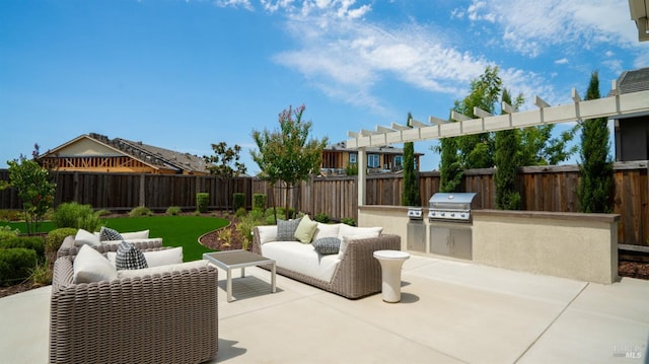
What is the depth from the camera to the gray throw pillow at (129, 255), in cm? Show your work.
Edges: (114, 263), (147, 263)
True size parallel to the image plane ≈ 30.7 cm
Size in pixels = 147 - 114 = 33 px
Focal length ≈ 330 px
Distance = focal length * true size / size in pixels = 330 * 30.7 / 33 = 307.0 cm
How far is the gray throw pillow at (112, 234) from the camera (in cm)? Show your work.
Edges: (99, 236), (122, 236)
True size parallel to the image plane ≈ 30.7 cm
Size in pixels = 122 - 99 = 23 px
Distance = focal length * true size / size in pixels = 330 * 30.7 / 23 = 440.5 cm
